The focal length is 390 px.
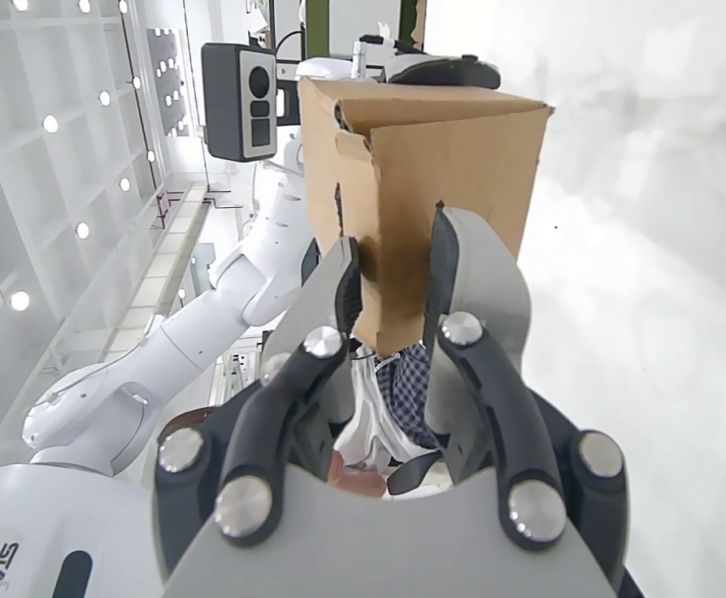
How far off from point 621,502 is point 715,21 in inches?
10.07

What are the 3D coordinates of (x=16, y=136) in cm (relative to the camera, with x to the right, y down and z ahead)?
(-350.3, -161.1, 383.2)

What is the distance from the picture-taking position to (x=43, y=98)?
162.02 inches

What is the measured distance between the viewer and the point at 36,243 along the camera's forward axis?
4178mm

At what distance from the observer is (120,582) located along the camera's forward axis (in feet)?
1.191

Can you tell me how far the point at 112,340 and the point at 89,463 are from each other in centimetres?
554.0

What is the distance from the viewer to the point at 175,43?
5323 millimetres

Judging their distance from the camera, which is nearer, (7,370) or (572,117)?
(572,117)

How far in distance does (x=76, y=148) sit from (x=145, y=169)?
1390 mm

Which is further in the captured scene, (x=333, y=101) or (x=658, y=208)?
(x=658, y=208)

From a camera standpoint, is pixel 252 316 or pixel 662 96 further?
pixel 252 316

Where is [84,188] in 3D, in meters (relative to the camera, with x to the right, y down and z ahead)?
(-3.446, -1.357, 4.839)

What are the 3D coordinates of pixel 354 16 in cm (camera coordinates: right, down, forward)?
(-3.3, -74.0, 91.7)

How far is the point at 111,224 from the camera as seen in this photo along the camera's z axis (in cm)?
546.9

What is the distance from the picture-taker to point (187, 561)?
0.191 feet

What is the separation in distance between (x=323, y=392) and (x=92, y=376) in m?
0.563

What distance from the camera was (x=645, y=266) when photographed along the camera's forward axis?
0.247 m

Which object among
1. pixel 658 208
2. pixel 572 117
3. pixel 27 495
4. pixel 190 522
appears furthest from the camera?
pixel 27 495

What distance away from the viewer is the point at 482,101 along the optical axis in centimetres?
12.5

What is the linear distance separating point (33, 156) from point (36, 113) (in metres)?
0.467

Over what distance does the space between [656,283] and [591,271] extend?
6.4 centimetres

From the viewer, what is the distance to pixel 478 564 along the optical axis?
0.055 metres

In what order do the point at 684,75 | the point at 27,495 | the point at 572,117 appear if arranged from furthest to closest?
1. the point at 27,495
2. the point at 572,117
3. the point at 684,75
